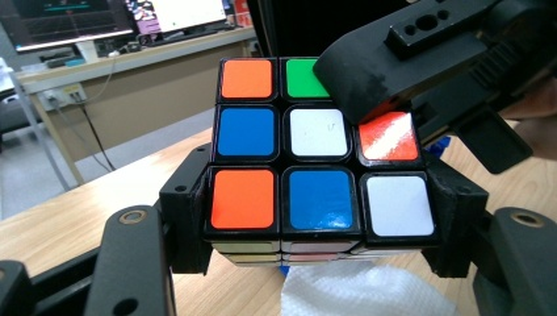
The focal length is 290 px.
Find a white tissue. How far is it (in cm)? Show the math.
Pixel: (339, 287)
Endpoints: (284, 288), (432, 288)
Apparent size = 432 - 284 = 148 px
True size: about 9.9 cm
Depth = focal length * true size / apparent size = 290 * 9.9 / 148 = 19.4 cm
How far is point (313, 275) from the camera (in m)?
0.19
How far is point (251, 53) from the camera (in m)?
1.86
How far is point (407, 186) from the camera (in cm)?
8.0
